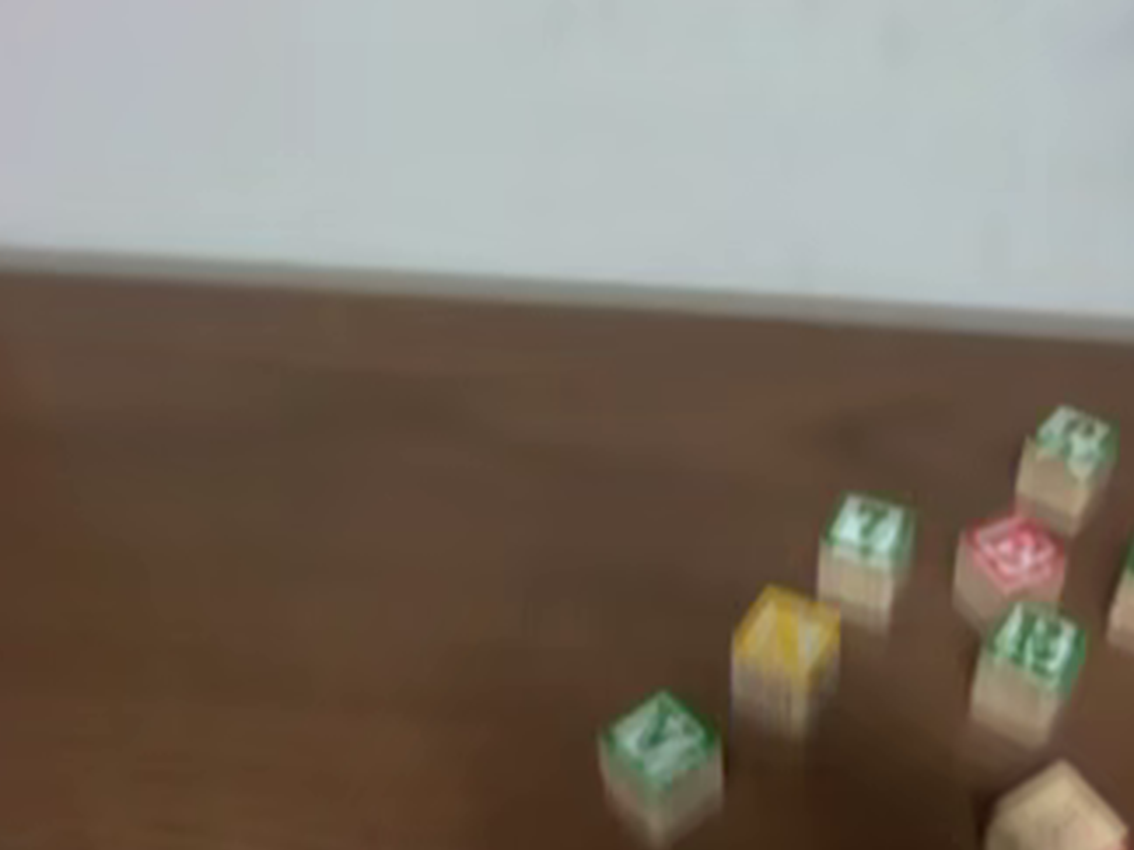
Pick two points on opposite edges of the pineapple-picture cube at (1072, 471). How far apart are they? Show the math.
Real size ~ 3.7 cm
Endpoints: (1024, 448), (1105, 488)
Apparent size = sqrt((1105 - 1024)**2 + (488 - 448)**2) = 90 px
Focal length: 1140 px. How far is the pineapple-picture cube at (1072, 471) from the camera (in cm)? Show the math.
Depth = focal length * real size / apparent size = 1140 * 3.7 / 90 = 46.9 cm
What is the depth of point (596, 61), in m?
0.51
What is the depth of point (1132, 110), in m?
0.49
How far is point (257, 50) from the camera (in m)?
0.52
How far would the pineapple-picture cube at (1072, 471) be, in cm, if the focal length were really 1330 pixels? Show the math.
Depth = focal length * real size / apparent size = 1330 * 3.7 / 90 = 54.7 cm
